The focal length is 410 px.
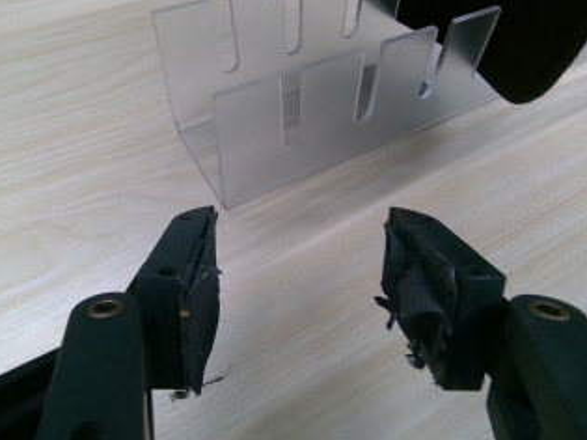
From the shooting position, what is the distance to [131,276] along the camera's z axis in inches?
6.89

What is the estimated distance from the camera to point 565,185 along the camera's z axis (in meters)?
0.224

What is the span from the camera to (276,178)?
0.654 feet

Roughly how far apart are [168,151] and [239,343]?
116mm

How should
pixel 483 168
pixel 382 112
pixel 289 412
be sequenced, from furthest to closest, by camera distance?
pixel 483 168, pixel 382 112, pixel 289 412

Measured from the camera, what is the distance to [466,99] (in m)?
0.240

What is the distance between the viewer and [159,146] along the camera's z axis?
8.79 inches

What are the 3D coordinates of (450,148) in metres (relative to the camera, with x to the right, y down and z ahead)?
(0.089, -0.041, 0.237)

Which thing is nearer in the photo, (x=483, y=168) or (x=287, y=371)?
(x=287, y=371)

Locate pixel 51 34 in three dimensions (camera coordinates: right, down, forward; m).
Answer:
(-0.176, -0.135, 0.281)

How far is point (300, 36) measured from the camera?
8.64 inches

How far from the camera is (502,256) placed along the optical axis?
0.195 metres

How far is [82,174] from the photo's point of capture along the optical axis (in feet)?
0.681

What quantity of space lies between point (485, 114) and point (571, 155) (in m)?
0.052

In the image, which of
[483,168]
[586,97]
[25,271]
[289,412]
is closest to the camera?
[289,412]

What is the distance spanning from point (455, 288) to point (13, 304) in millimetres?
174

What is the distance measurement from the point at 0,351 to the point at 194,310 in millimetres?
126

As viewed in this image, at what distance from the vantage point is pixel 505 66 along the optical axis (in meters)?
0.184

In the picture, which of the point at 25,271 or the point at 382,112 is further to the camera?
the point at 382,112

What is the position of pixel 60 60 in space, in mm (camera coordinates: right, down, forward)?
(-158, -108, 263)

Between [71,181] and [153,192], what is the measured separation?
45mm

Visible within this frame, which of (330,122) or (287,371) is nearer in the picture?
(287,371)
